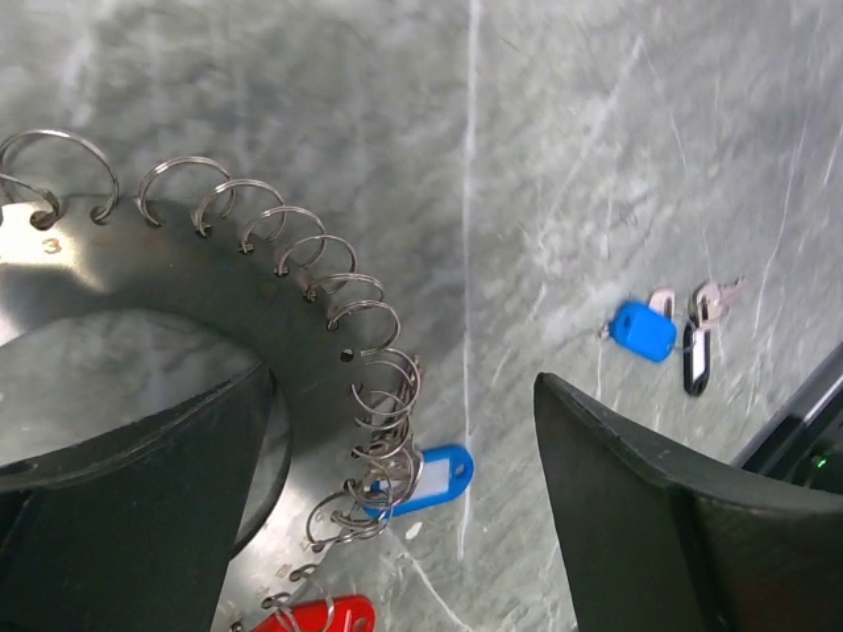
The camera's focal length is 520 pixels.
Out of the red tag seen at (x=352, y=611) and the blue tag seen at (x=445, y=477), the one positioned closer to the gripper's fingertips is the blue tag.
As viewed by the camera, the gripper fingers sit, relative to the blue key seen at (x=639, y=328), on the left.
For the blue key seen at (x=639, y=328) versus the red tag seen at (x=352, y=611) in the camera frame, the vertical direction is up.
